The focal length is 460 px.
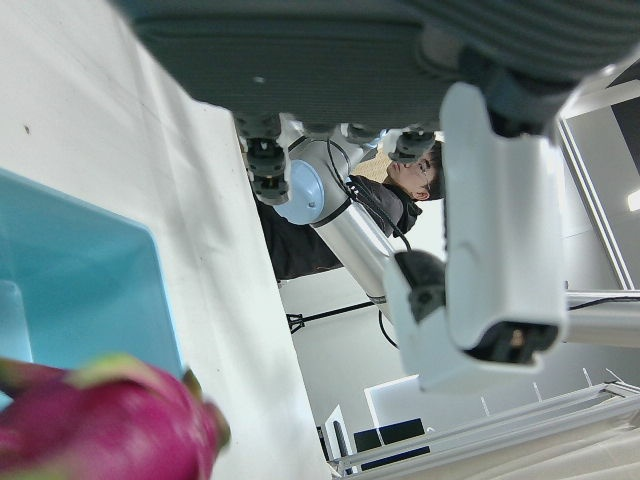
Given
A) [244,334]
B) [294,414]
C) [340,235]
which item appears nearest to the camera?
[340,235]

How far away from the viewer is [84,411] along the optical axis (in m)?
0.144

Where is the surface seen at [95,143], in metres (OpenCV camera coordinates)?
(-0.253, -0.106, 0.517)

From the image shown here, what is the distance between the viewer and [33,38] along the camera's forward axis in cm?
45.3

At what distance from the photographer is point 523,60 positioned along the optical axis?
0.066 m

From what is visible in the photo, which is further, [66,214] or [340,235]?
[340,235]

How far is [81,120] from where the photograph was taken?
499mm

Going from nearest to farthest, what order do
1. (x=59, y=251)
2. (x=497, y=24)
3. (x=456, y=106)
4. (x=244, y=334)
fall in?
1. (x=497, y=24)
2. (x=456, y=106)
3. (x=59, y=251)
4. (x=244, y=334)

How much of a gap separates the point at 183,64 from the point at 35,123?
410mm

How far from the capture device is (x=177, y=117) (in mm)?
855

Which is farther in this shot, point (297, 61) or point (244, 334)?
point (244, 334)

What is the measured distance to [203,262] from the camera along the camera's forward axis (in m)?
0.760

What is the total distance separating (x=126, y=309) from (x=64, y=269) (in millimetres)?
54

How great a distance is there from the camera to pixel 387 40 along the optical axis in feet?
0.253

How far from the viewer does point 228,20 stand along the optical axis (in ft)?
0.248

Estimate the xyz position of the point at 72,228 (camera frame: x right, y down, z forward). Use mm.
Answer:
(-149, -6, 276)

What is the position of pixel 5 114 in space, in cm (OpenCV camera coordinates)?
(-26.0, -10.2, 37.9)

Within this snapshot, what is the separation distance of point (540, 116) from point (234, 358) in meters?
0.755

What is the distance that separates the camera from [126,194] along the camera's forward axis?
555 mm

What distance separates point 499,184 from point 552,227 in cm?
1.1

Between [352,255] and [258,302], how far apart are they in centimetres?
47.1

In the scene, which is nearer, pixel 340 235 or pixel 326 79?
pixel 326 79

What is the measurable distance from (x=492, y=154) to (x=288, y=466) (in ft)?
3.106
